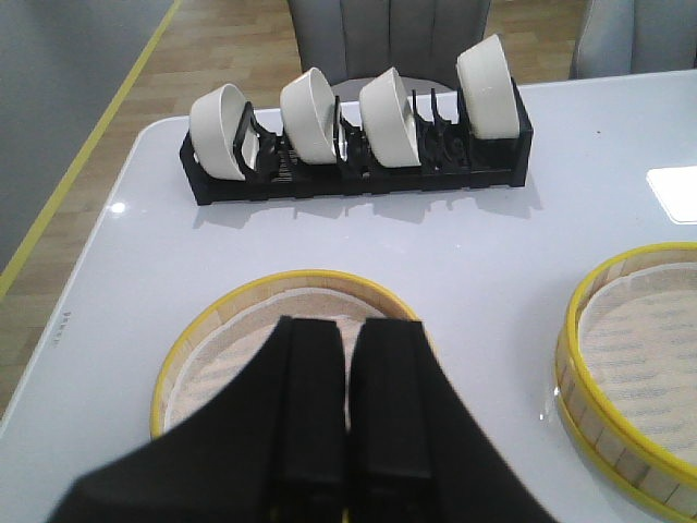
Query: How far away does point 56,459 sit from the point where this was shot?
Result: 445 mm
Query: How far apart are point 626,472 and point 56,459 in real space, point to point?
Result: 440 mm
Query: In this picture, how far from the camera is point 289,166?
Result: 660 mm
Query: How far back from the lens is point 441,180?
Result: 629 mm
